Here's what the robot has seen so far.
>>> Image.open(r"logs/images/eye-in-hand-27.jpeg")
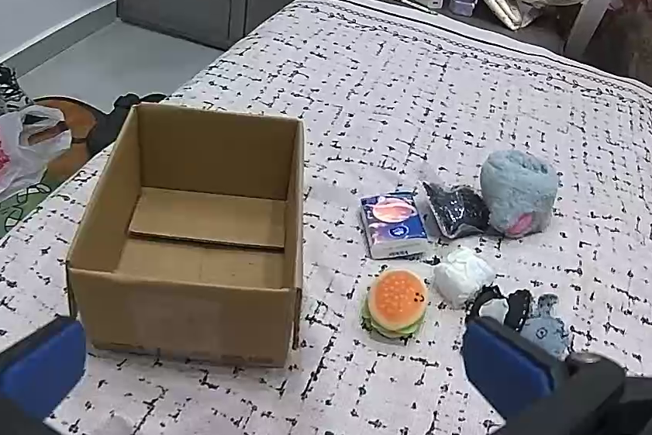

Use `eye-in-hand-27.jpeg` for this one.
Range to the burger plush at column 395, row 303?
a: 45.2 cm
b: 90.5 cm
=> a
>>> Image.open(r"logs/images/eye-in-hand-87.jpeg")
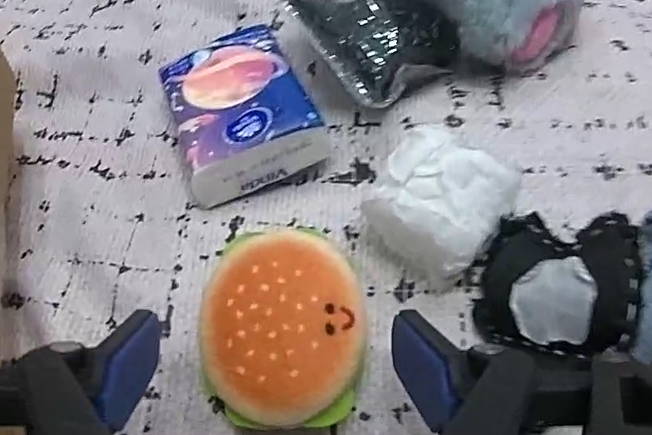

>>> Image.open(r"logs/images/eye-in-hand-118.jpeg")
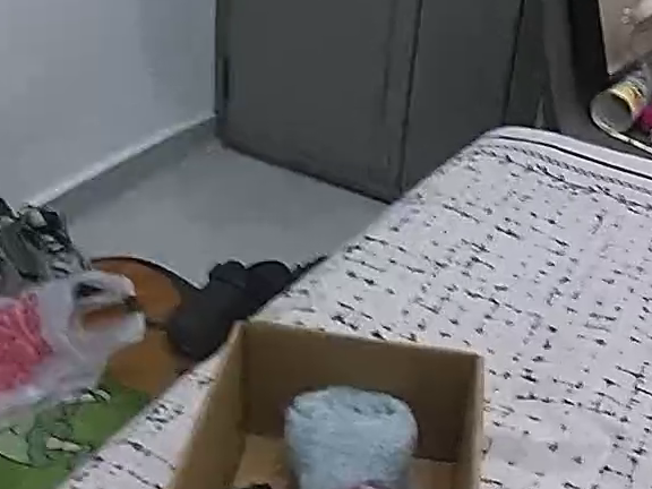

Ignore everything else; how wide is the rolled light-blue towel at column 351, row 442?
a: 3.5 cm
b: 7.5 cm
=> b
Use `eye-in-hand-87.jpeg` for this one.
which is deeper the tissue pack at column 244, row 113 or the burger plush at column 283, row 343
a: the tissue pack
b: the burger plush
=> a
